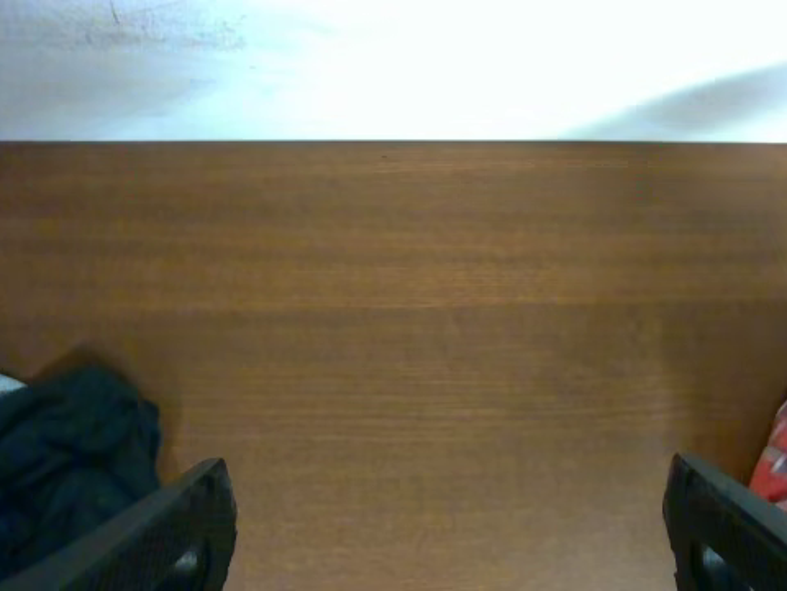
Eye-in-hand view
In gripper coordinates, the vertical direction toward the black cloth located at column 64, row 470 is down.
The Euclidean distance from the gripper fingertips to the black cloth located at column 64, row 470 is 384 mm.
